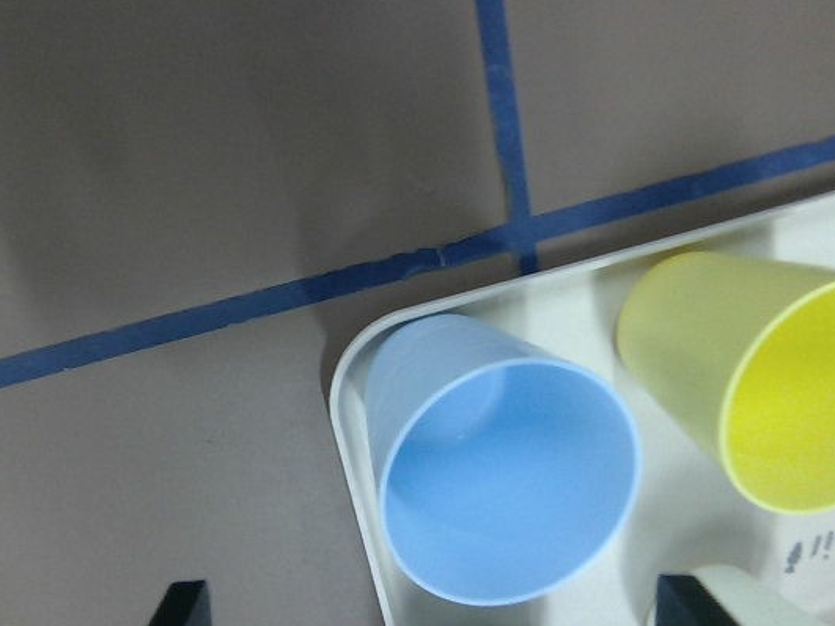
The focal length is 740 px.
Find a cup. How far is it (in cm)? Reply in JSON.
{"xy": [750, 348], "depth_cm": 21.6}
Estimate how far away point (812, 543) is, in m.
0.345
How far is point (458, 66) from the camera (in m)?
0.250
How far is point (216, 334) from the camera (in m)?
0.265
